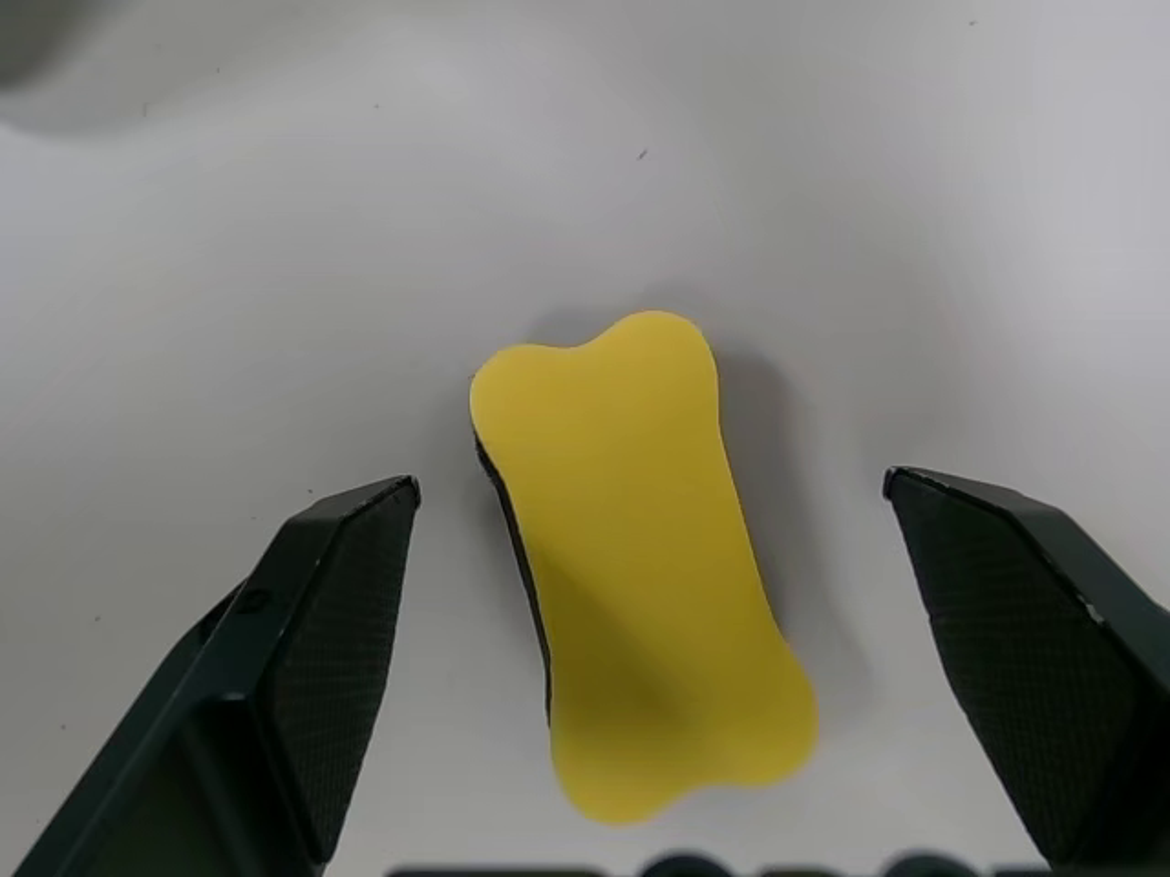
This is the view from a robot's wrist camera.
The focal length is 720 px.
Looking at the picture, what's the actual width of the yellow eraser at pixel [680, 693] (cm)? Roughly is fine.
3
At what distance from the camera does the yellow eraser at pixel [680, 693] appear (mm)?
99
